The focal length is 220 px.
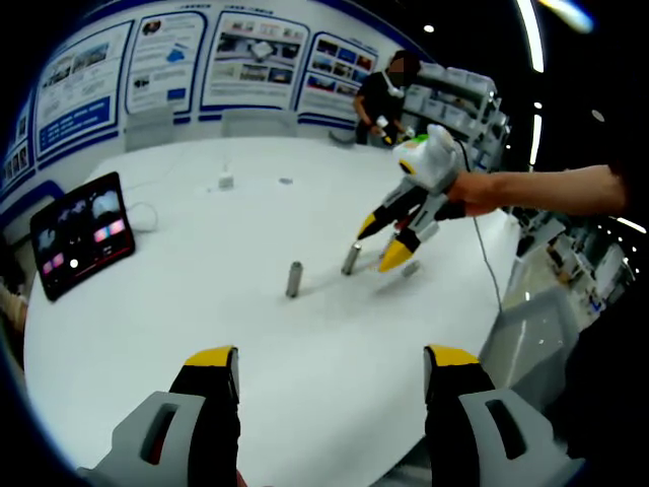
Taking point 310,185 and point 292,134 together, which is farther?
point 292,134

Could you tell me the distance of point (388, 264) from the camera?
0.907 feet

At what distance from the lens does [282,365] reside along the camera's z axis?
7.95 inches

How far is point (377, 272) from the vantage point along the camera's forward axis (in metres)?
0.358

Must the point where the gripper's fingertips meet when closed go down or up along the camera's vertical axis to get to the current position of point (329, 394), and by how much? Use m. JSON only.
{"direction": "down", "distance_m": 0.093}

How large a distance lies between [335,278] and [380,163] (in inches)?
34.56

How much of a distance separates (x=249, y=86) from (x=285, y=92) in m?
0.390

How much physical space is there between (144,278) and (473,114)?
4092 mm

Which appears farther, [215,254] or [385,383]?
[215,254]

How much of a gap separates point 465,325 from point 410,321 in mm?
123

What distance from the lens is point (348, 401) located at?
18.4 centimetres

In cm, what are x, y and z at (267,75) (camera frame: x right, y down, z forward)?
(-58.2, -165.9, 150.9)

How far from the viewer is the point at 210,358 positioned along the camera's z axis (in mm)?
78

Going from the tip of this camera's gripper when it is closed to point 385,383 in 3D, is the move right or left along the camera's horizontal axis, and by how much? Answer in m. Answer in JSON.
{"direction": "right", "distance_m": 0.064}

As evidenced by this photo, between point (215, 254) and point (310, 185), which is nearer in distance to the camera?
point (215, 254)

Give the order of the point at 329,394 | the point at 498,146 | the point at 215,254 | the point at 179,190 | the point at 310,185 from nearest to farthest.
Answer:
1. the point at 329,394
2. the point at 215,254
3. the point at 179,190
4. the point at 310,185
5. the point at 498,146

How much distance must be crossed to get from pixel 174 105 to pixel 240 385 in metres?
2.135

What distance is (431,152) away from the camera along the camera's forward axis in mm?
211

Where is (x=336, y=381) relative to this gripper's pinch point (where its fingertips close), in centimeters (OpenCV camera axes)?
(0.5, 8.5, 8.5)

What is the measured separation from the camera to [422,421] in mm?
169

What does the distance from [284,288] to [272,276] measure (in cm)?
2.7

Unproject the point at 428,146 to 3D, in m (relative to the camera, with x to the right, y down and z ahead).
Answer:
(0.116, -0.118, 0.210)

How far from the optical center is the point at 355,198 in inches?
22.72

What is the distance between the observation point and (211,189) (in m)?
0.444

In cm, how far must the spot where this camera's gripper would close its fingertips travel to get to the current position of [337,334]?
14.1

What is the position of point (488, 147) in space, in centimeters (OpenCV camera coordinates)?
(240.9, -151.6, 229.7)

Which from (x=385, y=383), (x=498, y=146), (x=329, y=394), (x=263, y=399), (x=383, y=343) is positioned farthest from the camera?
(x=498, y=146)
